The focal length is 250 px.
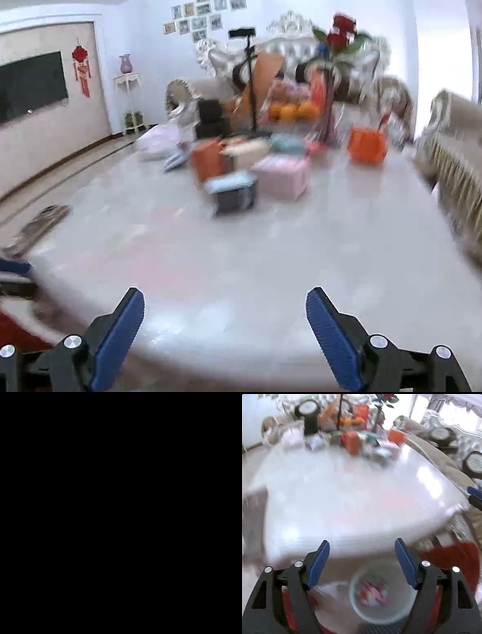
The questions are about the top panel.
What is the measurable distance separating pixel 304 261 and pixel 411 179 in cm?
36.0

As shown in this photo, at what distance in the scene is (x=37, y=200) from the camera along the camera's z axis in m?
1.85

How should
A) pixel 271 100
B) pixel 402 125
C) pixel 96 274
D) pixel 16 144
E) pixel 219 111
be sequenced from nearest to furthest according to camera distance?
pixel 96 274 → pixel 219 111 → pixel 271 100 → pixel 402 125 → pixel 16 144

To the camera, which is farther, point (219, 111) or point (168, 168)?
point (219, 111)

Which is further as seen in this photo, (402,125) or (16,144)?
(16,144)

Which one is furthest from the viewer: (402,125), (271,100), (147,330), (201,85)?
(201,85)

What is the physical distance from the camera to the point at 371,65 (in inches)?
63.82

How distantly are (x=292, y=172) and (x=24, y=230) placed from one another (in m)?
0.47

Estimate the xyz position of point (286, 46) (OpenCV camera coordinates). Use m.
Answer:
(0.405, -1.311, 1.883)

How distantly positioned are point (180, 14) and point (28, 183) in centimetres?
285.6

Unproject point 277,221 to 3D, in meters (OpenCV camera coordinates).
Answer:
(0.049, 0.033, 0.325)

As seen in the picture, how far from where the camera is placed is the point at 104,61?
2.90 metres

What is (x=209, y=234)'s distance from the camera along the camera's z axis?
30.7 cm

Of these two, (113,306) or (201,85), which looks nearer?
(113,306)

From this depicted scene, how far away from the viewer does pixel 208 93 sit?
71.17 inches

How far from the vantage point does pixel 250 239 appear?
0.29 metres

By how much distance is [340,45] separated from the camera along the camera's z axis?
49.0cm

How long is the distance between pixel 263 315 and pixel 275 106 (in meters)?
0.76

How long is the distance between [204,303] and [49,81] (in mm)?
3472

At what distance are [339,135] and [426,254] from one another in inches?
17.76

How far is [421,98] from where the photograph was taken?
6.606 feet

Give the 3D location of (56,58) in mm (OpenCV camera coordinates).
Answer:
(-2301, -1886, 2224)

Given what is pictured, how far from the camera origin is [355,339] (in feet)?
0.23
